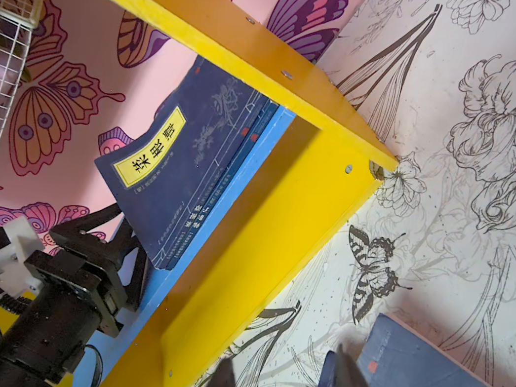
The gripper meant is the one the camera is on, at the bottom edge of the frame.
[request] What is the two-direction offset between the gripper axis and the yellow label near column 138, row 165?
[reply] Left 14.8 cm and down 5.3 cm.
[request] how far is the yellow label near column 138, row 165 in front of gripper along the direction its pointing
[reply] 26.3 cm.
